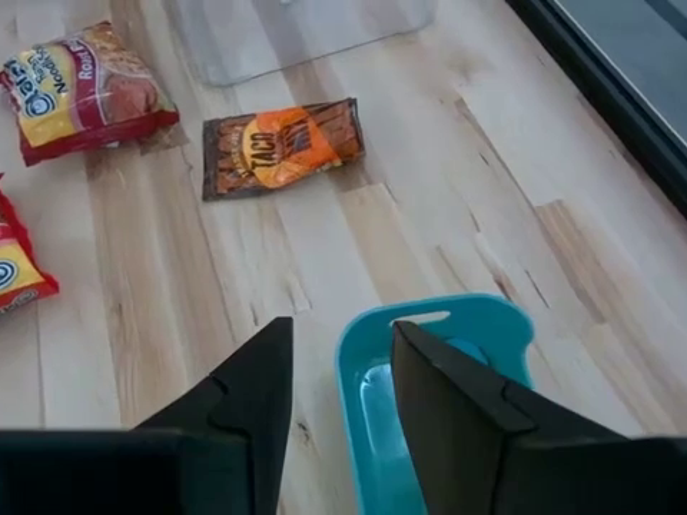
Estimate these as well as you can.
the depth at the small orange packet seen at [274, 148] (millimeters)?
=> Roughly 358 mm.
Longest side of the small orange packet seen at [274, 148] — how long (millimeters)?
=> Roughly 120 mm.
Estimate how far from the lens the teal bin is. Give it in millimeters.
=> Roughly 257 mm.
